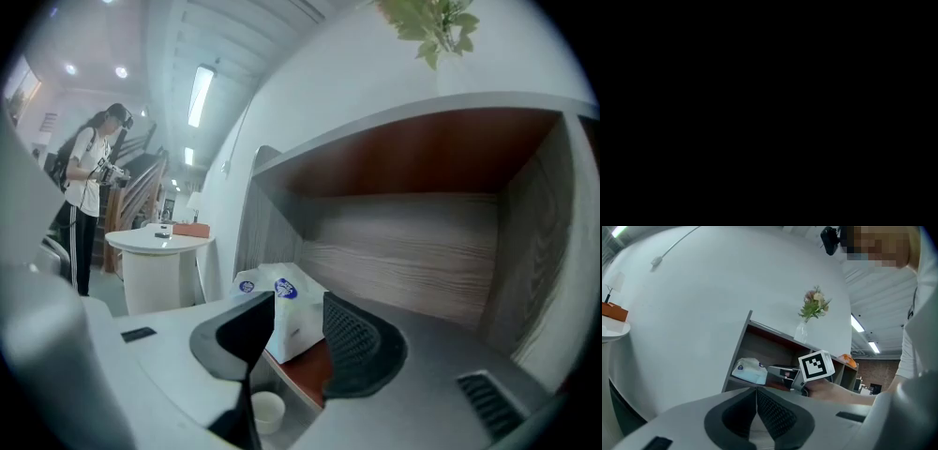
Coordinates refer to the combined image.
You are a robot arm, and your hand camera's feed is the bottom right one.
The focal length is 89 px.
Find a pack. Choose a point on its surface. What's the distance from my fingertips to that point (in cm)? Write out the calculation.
Where the fingertips would meet: at (763, 382), depth ~ 11.0 cm
Pack: at (750, 371), depth ~ 31.8 cm
Forward = object depth - fingertip depth = 31.8 - 11.0 = 20.8 cm
Right of the fingertips ~ -3.5 cm
Down from the fingertips ~ 5.5 cm
Straight-line distance = sqrt(forward**2 + right**2 + down**2) = sqrt(20.8**2 + (-3.5)**2 + 5.5**2) = 21.8 cm
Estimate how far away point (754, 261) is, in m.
0.534
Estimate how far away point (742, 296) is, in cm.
48.8
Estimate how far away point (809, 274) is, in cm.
61.5
